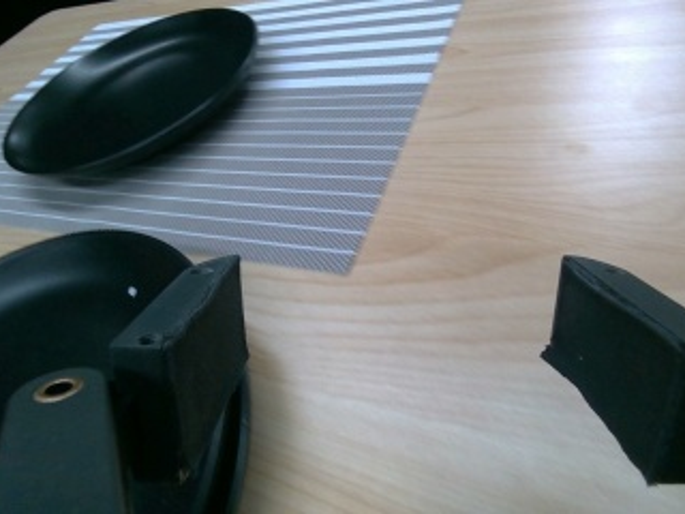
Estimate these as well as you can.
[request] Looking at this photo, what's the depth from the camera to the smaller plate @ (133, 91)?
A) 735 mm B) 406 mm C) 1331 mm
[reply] B)
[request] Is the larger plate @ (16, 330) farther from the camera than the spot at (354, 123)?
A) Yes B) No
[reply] B)
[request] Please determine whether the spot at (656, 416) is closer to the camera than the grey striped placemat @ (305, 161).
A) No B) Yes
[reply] B)
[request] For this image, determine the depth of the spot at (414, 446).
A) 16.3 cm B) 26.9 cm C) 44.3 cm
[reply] A)
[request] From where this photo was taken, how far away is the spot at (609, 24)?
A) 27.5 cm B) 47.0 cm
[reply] A)
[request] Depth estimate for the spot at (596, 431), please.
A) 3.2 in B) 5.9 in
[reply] B)
